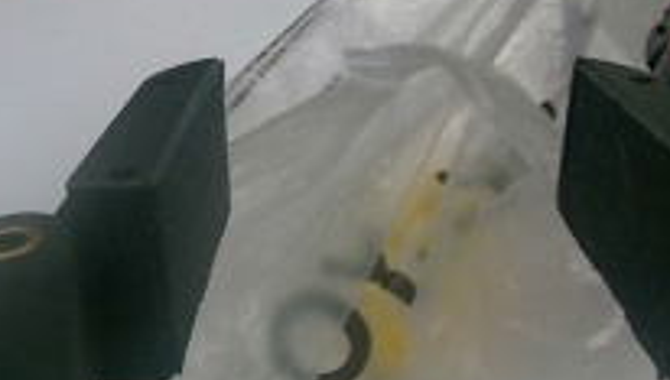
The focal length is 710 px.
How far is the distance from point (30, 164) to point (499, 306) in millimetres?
210

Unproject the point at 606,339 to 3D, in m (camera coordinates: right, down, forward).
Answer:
(0.099, 0.054, 0.259)

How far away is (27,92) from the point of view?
34.6 centimetres

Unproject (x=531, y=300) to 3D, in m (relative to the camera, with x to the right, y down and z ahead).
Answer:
(0.072, 0.040, 0.261)

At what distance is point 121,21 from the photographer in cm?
38.6

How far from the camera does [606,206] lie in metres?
0.096

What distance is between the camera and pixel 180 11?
395 millimetres

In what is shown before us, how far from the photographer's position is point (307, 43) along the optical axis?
320 millimetres

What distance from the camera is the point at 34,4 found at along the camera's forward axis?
1.286 ft

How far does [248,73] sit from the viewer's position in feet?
1.006

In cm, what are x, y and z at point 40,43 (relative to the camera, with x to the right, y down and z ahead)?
(-15.5, -7.8, 37.1)

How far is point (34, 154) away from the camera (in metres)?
0.321

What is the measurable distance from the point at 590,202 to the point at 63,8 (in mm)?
362

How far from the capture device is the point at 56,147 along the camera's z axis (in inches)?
12.77
